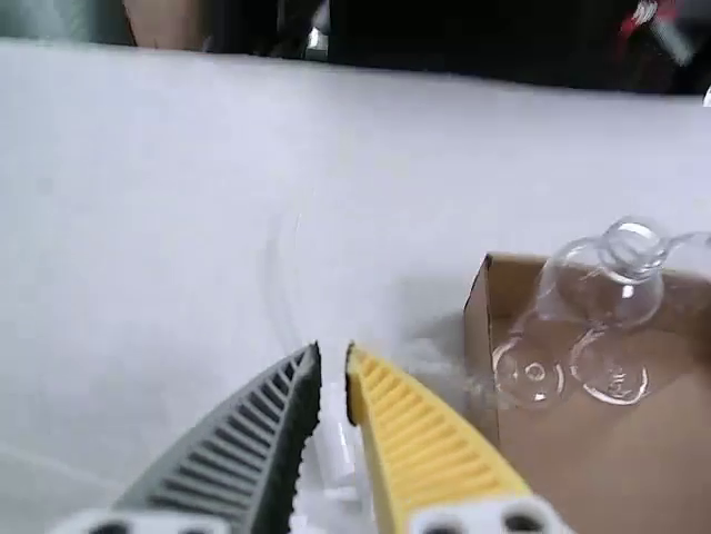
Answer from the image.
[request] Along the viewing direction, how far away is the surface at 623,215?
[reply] approx. 32.3 centimetres
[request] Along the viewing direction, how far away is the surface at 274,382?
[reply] approx. 11.3 centimetres
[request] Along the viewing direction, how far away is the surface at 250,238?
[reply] approx. 27.9 centimetres
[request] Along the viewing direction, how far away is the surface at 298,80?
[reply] approx. 36.8 centimetres
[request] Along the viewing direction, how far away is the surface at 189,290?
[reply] approx. 25.6 centimetres
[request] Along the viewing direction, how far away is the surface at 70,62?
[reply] approx. 35.2 centimetres
